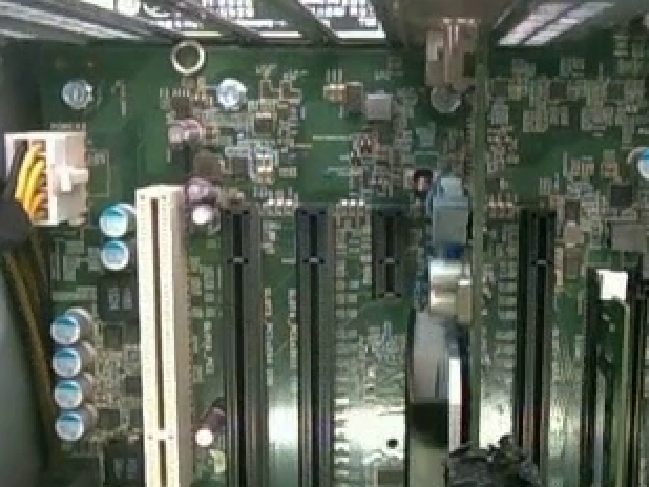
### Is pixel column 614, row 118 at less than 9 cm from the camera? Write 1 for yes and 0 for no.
0

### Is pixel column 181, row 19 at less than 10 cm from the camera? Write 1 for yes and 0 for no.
0

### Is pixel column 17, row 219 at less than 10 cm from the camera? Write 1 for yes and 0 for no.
0

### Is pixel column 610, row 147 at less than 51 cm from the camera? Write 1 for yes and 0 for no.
1

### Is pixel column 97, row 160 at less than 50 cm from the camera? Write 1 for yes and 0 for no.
1

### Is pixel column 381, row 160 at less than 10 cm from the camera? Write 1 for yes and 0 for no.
0

